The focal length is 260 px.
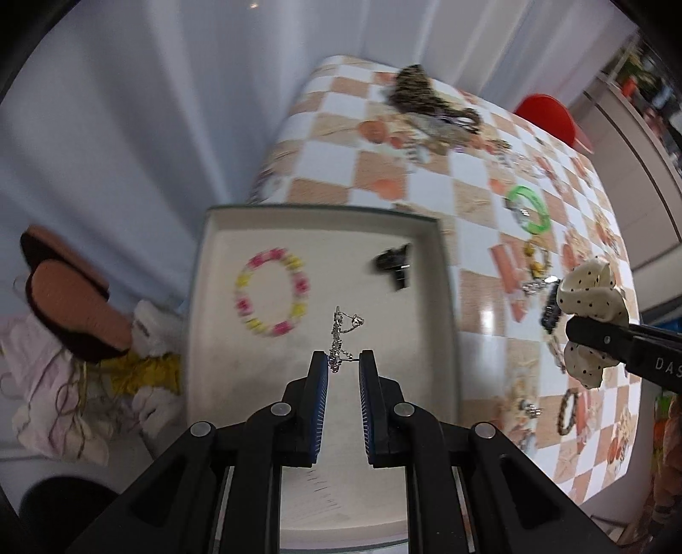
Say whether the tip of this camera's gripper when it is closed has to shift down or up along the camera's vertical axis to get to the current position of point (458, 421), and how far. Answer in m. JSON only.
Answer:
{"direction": "down", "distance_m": 0.072}

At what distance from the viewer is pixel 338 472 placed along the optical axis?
18.2 centimetres

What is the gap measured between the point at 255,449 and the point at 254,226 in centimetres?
21.1

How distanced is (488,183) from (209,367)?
400 millimetres

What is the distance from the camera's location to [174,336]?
59.5 cm

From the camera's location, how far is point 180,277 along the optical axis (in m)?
0.563

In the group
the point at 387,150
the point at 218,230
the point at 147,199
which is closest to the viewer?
the point at 218,230

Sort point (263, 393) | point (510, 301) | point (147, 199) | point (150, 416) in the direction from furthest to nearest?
point (150, 416)
point (147, 199)
point (510, 301)
point (263, 393)

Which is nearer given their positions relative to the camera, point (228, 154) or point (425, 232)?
point (425, 232)

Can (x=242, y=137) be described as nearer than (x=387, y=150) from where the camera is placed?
No

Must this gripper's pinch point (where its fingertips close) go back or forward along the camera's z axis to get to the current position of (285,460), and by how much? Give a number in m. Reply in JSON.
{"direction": "back", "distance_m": 0.068}

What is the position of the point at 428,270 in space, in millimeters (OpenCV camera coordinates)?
(80, -20, 241)

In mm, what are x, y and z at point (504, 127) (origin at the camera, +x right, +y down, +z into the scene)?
(323, -329, 380)

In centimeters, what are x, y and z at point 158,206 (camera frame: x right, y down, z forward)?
(-35.5, -16.3, 39.7)

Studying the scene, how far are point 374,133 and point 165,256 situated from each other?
0.484 m

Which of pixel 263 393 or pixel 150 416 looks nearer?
pixel 263 393

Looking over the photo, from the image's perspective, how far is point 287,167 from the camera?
0.266 metres

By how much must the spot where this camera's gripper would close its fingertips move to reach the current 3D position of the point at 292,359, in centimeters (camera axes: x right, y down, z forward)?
(-4.1, 2.0, 7.4)

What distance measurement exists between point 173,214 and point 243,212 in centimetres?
37.4

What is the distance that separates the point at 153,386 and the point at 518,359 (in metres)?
0.730

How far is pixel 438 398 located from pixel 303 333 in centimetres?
13.0

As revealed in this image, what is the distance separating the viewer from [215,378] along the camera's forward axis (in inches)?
7.56

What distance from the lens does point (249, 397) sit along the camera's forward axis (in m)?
0.191

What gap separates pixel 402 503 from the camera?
179mm

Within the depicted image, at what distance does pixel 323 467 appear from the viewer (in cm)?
18.2

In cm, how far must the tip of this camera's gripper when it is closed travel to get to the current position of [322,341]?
8.3

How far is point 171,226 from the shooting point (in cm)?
46.2
